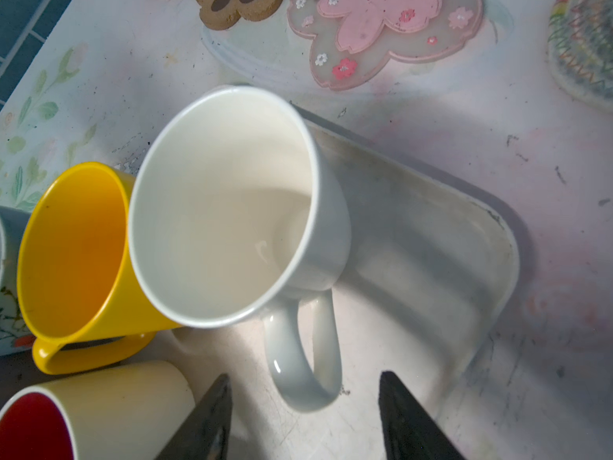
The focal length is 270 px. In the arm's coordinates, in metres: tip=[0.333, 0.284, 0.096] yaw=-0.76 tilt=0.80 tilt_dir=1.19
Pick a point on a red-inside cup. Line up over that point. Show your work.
Red-inside cup: pixel (81, 409)
Where the gripper would land: (298, 387)
Error right in the image ≈ -0.120 m
Error up in the image ≈ -0.020 m
Image right, in the arm's axes = (cos(yaw), sin(yaw)) = (cos(-0.76), sin(-0.76)) = (0.725, -0.689)
Image up, in the arm's axes = (-sin(yaw), cos(yaw)) = (0.689, 0.725)
Move = error right × image right + error up × image up = -0.120 × (0.725, -0.689) + (-0.020) × (0.689, 0.725) = (-0.101, 0.068) m
Target = tip + move = (0.333, 0.284) + (-0.101, 0.068) = (0.232, 0.352) m
Distance to move = √((-0.101)² + 0.068²) = 0.122 m
Lined up before the move (within 0.02 m)? 0.122 ≥ 0.02, so no
